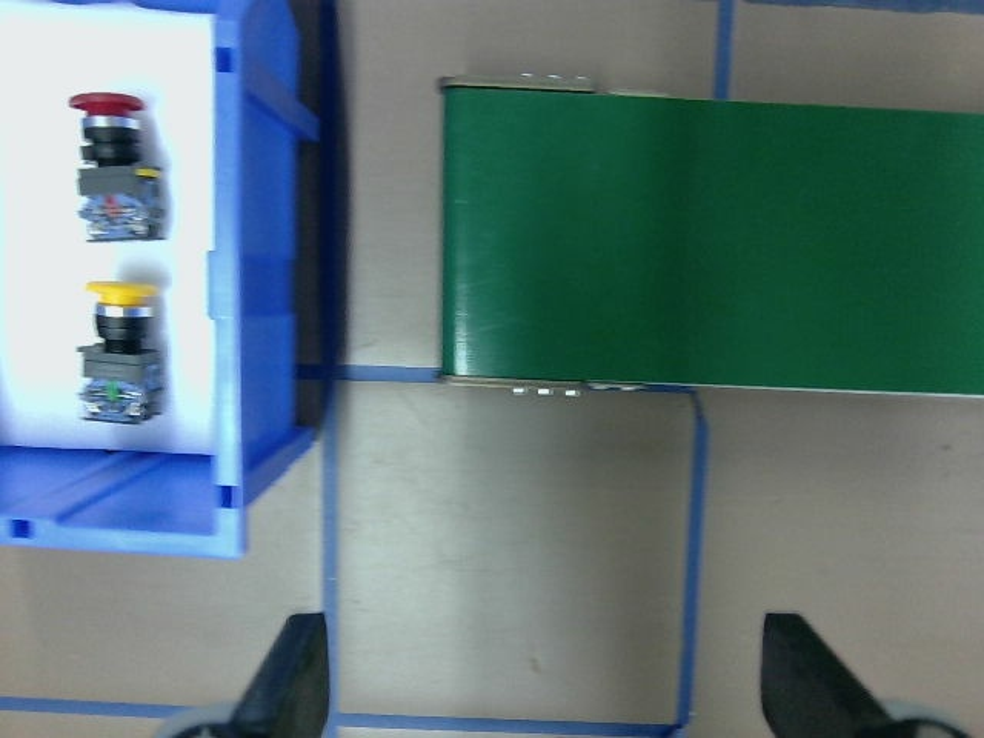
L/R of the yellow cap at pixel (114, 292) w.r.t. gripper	Left
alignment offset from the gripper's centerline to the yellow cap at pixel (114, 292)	Left 225mm / up 74mm
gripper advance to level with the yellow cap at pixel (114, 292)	241mm
